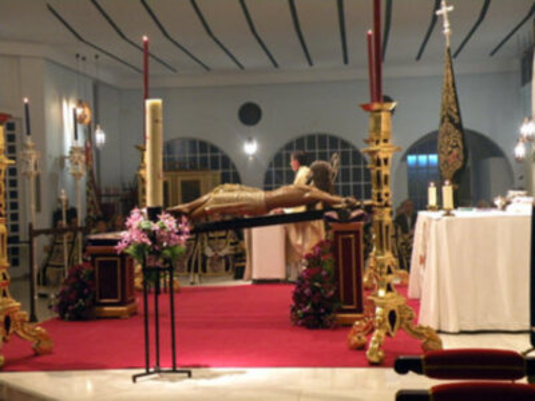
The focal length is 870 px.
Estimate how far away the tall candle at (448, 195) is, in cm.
760.0
